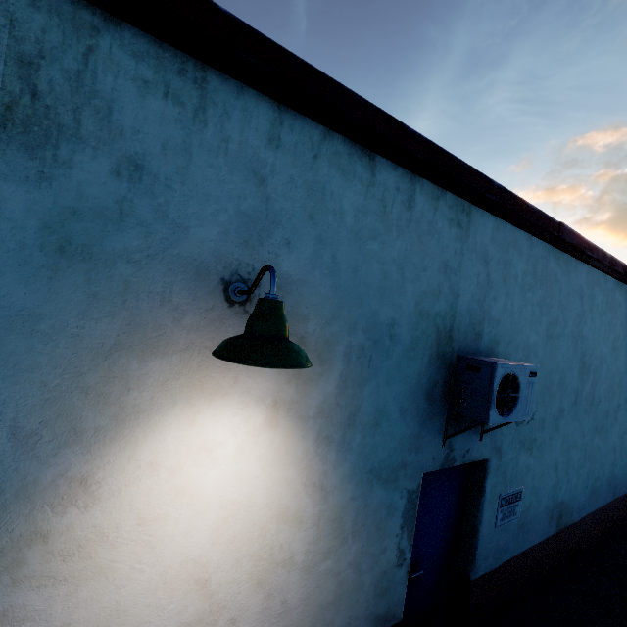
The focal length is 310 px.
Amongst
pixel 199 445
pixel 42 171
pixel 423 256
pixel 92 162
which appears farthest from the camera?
pixel 423 256

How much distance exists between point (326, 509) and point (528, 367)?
2265 mm

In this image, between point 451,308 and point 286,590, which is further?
point 451,308

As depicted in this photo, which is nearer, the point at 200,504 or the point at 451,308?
the point at 200,504

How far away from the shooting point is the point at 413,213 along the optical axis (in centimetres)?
262

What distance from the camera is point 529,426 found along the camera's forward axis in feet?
13.1

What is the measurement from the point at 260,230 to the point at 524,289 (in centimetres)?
330

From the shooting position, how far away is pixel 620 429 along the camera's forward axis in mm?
5945

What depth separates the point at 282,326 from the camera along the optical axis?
140cm

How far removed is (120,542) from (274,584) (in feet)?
3.76

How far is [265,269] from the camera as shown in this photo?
5.06ft

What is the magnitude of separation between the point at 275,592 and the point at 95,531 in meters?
1.34

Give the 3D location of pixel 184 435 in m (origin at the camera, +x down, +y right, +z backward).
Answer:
(0.70, -0.74, -1.80)

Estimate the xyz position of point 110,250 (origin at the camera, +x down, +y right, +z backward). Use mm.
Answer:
(-312, -1002, -1546)

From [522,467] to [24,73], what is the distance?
559 centimetres

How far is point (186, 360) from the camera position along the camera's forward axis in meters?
1.77

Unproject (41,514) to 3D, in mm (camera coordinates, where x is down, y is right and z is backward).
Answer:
(955, -1290, -1487)

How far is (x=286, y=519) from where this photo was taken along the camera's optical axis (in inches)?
86.8

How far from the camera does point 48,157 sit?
1.40 metres

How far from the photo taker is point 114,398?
1604 millimetres

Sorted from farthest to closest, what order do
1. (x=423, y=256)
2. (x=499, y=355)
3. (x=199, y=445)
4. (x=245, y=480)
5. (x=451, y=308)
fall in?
1. (x=499, y=355)
2. (x=451, y=308)
3. (x=423, y=256)
4. (x=245, y=480)
5. (x=199, y=445)

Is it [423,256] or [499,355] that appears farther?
[499,355]

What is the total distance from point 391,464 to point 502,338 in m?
1.93
